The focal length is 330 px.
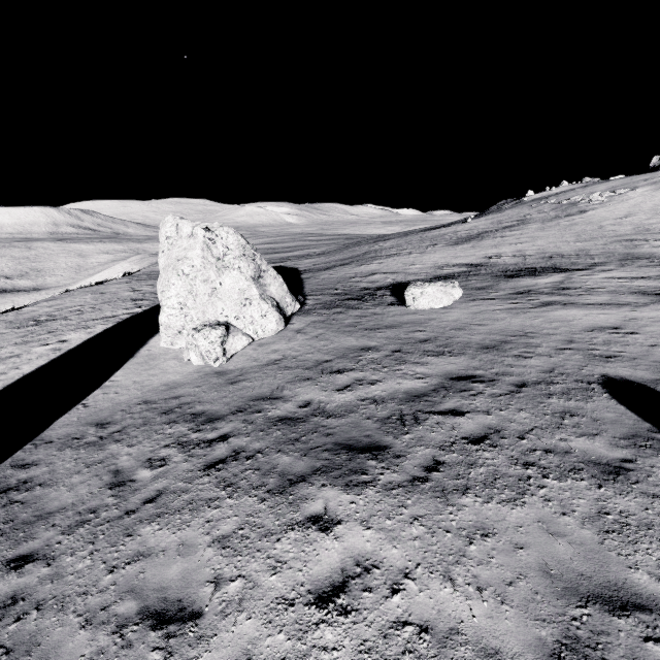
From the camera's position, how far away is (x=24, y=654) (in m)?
4.68

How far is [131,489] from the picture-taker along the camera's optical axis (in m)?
7.55

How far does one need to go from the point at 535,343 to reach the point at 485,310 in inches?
160

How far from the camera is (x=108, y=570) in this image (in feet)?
18.5

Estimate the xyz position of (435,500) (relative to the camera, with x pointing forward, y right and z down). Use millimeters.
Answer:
(5578, 1787, 2885)

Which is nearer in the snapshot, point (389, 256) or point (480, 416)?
point (480, 416)

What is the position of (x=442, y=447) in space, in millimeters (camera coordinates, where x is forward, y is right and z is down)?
(6793, 2324, 2409)

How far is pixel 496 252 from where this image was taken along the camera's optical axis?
28.1 meters

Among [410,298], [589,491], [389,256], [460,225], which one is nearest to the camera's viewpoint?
[589,491]

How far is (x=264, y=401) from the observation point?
10031 millimetres

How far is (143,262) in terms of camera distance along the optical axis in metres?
76.4

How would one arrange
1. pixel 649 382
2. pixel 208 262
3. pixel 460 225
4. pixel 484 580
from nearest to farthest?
pixel 484 580 → pixel 649 382 → pixel 208 262 → pixel 460 225

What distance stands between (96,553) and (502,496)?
7332mm

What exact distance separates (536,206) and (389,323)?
154 feet

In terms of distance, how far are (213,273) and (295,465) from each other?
1005cm

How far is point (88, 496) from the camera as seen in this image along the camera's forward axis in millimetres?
7652

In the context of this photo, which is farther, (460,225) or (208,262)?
(460,225)

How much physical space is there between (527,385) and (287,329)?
1068 centimetres

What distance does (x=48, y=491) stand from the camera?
813cm

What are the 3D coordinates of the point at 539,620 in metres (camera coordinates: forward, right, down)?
(3.89, 2.47, 3.42)

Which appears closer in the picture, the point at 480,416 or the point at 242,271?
the point at 480,416

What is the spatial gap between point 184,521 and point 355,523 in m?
3.32

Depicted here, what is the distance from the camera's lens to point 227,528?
5.82 meters
